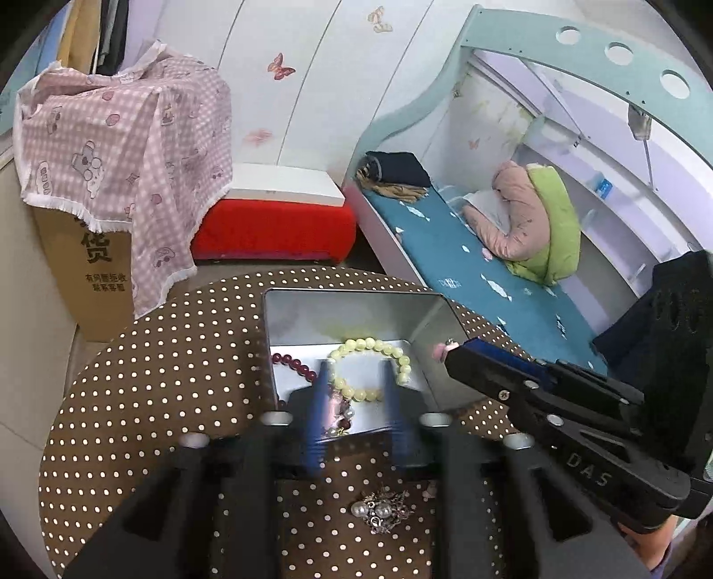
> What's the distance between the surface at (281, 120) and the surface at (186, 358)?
Roughly 127.0 centimetres.
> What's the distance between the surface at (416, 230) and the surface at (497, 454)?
Roughly 113.9 centimetres.
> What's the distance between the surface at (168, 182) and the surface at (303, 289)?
Roughly 50.9 centimetres.
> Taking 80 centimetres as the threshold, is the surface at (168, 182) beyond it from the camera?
no
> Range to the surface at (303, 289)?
About 16.9 centimetres from the camera.
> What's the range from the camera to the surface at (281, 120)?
106.5 centimetres or so.
